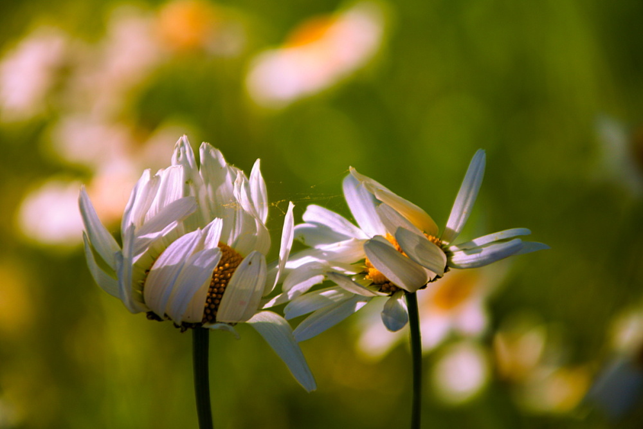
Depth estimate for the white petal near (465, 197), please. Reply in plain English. The camera is 15.6 cm from the white petal near (465, 197).
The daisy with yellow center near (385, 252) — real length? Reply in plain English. Approximately 4.7 cm.
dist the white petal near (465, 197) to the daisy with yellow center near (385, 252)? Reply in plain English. My estimate is 2.2 cm.
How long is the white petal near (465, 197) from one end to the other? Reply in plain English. Probably 1.8 cm.
